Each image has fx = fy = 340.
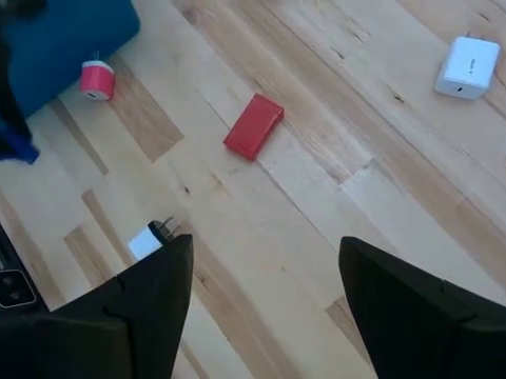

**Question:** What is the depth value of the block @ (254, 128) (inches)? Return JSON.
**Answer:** {"result_in": 13.6}

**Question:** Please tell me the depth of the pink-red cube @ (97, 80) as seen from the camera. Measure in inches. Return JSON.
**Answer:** {"result_in": 14.6}

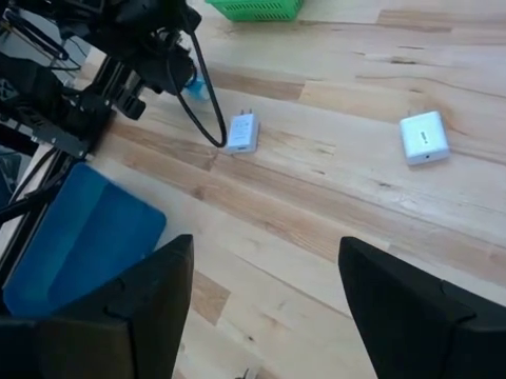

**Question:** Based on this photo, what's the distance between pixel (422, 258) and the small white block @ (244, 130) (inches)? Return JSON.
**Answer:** {"result_in": 10.4}

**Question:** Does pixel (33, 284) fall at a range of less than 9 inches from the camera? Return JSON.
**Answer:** {"result": false}

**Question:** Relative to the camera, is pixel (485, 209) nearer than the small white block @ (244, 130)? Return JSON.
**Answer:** {"result": true}

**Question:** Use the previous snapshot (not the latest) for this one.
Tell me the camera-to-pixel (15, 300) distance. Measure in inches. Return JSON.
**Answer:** {"result_in": 12.8}

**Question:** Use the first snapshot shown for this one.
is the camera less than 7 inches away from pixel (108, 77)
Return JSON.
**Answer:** {"result": false}

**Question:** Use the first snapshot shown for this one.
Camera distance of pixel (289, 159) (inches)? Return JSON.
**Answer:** {"result_in": 13.9}

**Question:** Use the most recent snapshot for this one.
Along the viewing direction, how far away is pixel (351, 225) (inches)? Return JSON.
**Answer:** {"result_in": 15.4}

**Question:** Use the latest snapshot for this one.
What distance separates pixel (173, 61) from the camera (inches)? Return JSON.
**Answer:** {"result_in": 17.4}

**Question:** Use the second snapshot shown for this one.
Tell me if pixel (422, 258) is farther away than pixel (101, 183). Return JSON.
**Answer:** {"result": false}

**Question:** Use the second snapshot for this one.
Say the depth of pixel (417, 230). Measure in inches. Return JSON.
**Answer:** {"result_in": 14.2}

